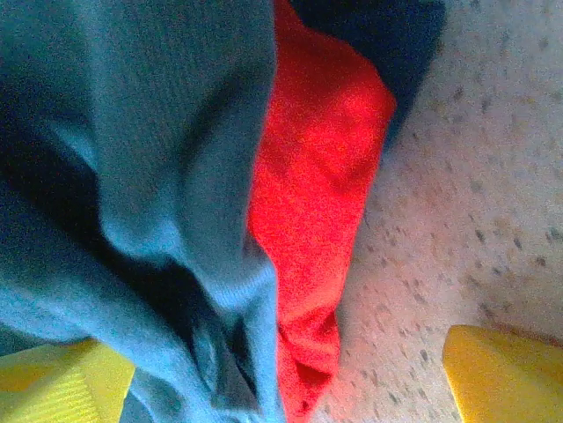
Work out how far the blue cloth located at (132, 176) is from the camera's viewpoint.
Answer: ~5.9 centimeters
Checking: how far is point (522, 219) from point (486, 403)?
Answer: ~4.3 centimeters
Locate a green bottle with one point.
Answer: Green bottle not found
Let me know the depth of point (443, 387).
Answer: ~10.5 centimeters
